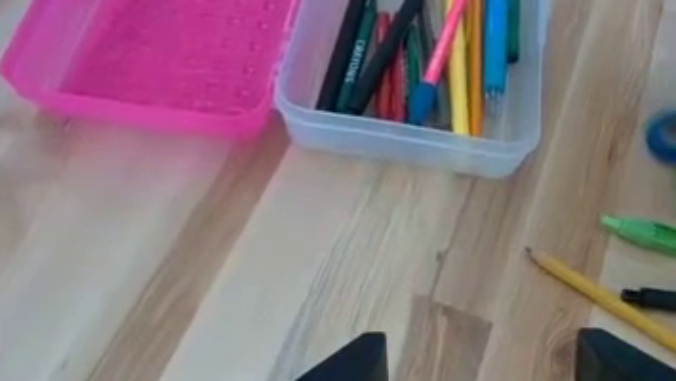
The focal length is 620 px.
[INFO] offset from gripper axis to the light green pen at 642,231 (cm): right by 9.9, down by 4.2
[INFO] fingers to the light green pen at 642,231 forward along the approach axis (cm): 20.6
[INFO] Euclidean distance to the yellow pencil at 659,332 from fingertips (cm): 21.4
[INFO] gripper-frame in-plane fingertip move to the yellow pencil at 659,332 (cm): right by 10.1, down by 8.2
